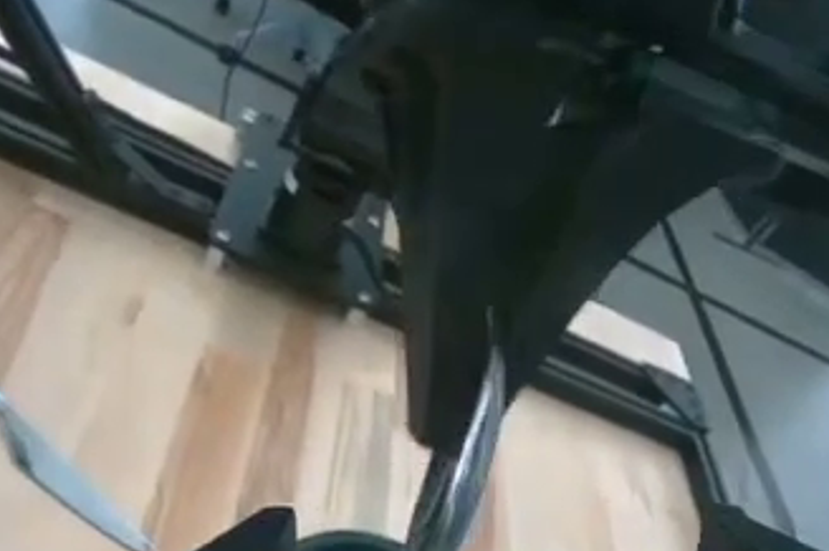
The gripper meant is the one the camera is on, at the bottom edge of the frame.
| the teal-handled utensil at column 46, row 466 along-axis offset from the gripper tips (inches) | 10.6 |
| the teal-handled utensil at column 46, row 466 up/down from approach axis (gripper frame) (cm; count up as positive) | -11.8 |
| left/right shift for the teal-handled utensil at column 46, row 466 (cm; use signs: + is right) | -19.4 |
